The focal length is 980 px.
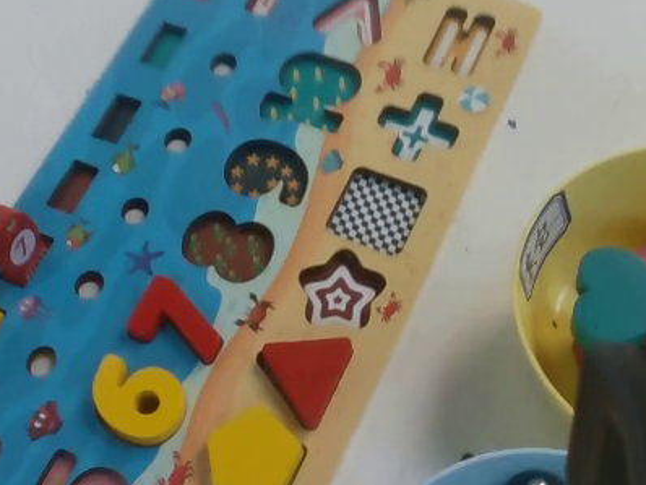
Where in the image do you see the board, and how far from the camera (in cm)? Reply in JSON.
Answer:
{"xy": [203, 20], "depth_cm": 47.7}

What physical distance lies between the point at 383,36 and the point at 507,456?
21.9cm

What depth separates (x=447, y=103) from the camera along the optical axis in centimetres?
43.3

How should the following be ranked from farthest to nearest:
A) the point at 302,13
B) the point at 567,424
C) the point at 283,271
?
1. the point at 302,13
2. the point at 283,271
3. the point at 567,424

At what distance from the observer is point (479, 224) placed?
0.403m

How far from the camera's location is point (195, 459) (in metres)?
0.366

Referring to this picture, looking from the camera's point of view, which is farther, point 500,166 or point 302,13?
point 302,13

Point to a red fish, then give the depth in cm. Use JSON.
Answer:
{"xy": [12, 242], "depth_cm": 39.4}

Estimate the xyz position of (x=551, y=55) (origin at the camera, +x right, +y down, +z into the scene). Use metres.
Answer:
(0.101, -0.083, 0.440)

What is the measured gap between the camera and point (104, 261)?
0.413 metres

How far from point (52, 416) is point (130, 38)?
19.3 centimetres

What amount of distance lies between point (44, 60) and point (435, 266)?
0.222m

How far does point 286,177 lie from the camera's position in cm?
42.4

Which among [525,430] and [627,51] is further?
[627,51]

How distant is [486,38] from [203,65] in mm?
131

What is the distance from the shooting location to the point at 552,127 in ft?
1.385

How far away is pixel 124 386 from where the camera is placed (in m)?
0.374

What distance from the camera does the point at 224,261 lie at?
0.406 metres

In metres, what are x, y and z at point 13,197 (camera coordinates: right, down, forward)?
(-0.138, -0.020, 0.438)
